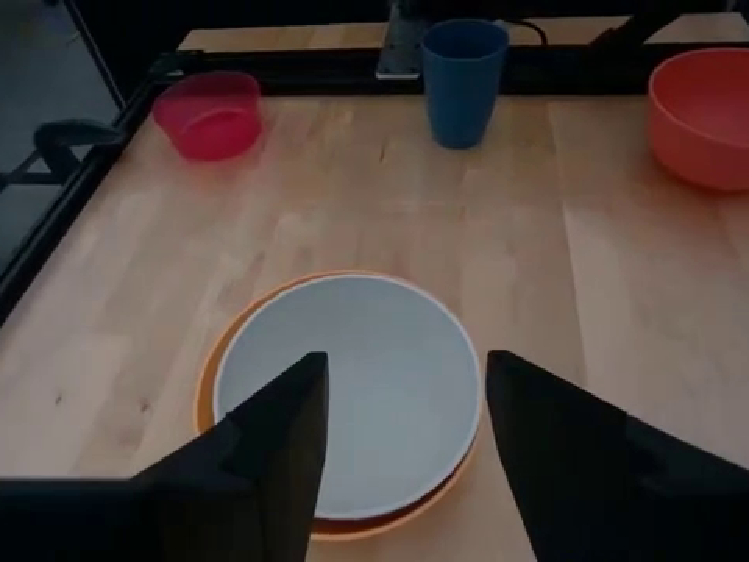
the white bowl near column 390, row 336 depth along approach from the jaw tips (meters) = 0.19
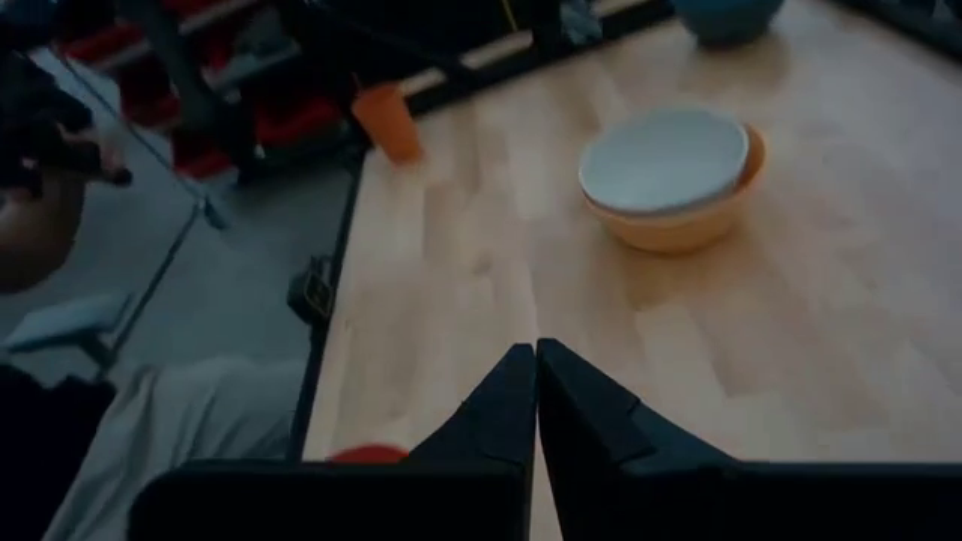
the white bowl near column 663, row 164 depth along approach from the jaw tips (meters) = 0.39
